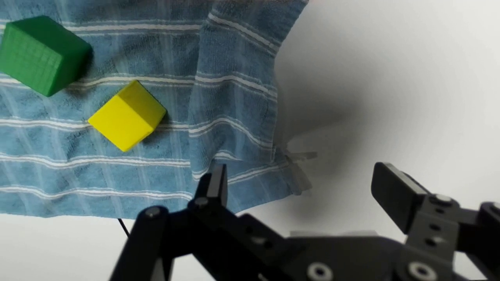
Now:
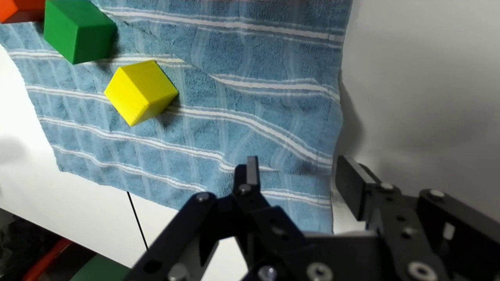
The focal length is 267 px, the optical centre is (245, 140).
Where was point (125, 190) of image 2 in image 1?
[86, 215]
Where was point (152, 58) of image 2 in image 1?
[135, 78]
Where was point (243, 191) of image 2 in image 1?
on the gripper
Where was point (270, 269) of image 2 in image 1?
on the gripper
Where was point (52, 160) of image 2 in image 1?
out of view
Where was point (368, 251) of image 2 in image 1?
on the gripper
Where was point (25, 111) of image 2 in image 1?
out of view
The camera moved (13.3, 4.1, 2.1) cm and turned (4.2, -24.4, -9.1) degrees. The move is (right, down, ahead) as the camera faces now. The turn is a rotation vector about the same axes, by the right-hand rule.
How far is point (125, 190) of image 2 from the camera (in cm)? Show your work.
Same point in image 1: (86, 215)
Lens distortion: small
Corrected for the turn = (86, 215) rotated by (-4.2, 24.4, 9.1) degrees = (204, 210)
Parallax in x = 204 − 125 = 79 px
Pixels from centre = 204 − 245 = -41 px
Depth = (focal length × move right − pixels from centre × move ahead) / parallax = (267 × 13.3 − (-41) × 2.1) / 79 = (3551.1 − (-86.1)) / 79 = 3637.2 / 79 = 46.0 cm
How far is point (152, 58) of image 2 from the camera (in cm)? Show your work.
Same point in image 1: (135, 78)
Lens distortion: small
Corrected for the turn = (135, 78) rotated by (-4.2, 24.4, 9.1) degrees = (263, 95)
Parallax in x = 263 − 152 = 111 px
Pixels from centre = 263 − 245 = 18 px
Depth = (focal length × move right − pixels from centre × move ahead) / parallax = (267 × 13.3 − 18 × 2.1) / 111 = (3551.1 − 37.8) / 111 = 3513.3 / 111 = 31.7 cm
